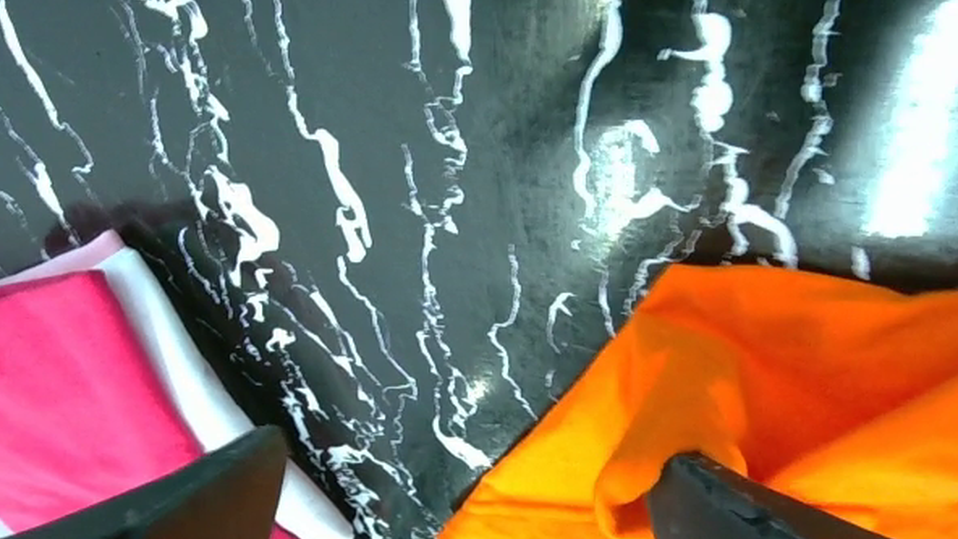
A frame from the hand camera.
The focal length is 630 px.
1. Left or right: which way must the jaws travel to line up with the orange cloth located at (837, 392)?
right
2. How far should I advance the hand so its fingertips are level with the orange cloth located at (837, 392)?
3 cm
